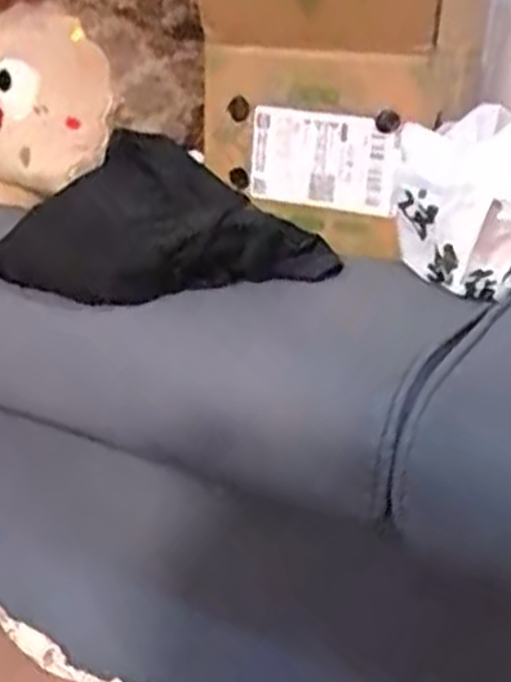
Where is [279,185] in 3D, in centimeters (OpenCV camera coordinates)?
(2.0, -12.8, 72.7)

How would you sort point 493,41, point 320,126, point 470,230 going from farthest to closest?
point 493,41
point 320,126
point 470,230

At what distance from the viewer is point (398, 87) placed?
0.666 m

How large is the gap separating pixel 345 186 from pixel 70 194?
0.708 ft

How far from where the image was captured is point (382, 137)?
2.227ft

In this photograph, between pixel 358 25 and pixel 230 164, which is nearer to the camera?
pixel 358 25

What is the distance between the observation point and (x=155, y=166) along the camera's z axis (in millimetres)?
723

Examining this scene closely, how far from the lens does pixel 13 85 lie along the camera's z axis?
80.0 centimetres

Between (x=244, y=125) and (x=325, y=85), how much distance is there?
0.077m

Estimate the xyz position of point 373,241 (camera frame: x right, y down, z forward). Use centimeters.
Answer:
(9.4, -7.9, 70.2)

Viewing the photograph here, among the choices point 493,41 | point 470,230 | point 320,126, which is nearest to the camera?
point 470,230

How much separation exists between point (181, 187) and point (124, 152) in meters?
0.064

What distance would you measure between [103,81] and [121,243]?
191mm

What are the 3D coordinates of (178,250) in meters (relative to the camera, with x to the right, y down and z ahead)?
(-0.056, -0.066, 0.651)

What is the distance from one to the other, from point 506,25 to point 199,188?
301 mm

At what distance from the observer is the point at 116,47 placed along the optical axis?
0.779 meters

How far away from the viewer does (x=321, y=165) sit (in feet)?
2.321

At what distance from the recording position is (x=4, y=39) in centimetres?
80.5

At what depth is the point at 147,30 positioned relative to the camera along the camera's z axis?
2.527ft

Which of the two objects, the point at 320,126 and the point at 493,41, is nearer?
the point at 320,126

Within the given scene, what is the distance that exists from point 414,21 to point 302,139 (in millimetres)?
125

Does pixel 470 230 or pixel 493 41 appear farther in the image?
pixel 493 41

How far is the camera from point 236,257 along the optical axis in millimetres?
659
